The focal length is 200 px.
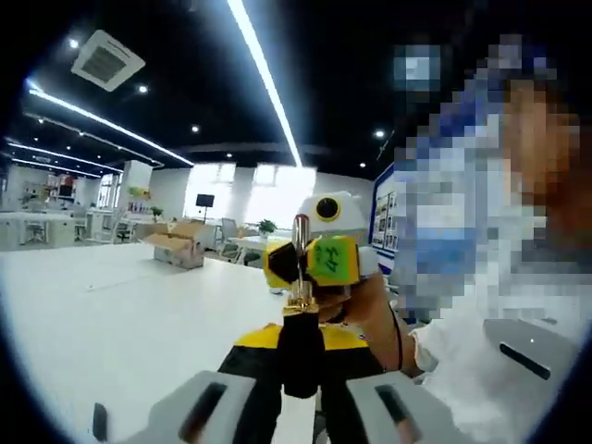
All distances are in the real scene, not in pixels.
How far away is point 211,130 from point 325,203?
4.466 m

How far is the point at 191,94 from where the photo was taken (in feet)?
7.358

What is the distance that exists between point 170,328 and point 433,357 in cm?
50.2

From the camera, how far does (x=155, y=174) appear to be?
5.218 m

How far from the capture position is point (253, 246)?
231.1 centimetres

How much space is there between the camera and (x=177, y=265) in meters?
0.719

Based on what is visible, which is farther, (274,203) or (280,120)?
(274,203)

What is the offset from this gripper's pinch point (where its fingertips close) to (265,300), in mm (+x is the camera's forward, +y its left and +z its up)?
(438, 103, -151)

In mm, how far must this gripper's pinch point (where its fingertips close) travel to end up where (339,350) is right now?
50

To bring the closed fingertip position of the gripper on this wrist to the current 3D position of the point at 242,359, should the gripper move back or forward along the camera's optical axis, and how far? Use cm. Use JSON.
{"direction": "back", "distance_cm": 5.5}

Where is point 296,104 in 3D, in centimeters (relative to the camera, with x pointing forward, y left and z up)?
(268.7, 7.2, 209.9)

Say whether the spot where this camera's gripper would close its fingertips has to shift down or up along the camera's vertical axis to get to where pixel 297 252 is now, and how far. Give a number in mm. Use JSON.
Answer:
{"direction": "up", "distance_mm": 40}

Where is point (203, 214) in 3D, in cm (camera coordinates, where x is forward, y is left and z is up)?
(517.8, 282.3, 56.8)

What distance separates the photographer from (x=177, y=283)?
0.531 meters

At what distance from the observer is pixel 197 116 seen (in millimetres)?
2916

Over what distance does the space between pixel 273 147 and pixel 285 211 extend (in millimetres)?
1663

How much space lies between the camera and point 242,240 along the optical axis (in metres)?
2.319

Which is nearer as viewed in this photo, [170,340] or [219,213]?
[170,340]

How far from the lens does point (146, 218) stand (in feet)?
11.469

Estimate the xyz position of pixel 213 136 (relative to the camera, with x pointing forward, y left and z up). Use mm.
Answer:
(3819, 2046, 2269)

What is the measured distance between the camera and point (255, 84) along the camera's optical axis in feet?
7.206

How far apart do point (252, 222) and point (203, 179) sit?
2175 millimetres

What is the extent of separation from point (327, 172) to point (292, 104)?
263.9cm

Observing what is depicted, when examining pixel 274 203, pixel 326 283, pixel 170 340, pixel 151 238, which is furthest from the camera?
pixel 274 203

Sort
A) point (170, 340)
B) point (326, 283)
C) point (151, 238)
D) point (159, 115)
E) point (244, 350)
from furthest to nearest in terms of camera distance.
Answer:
point (159, 115) → point (151, 238) → point (170, 340) → point (326, 283) → point (244, 350)

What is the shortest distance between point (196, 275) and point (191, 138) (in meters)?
4.612

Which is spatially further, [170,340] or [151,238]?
[151,238]
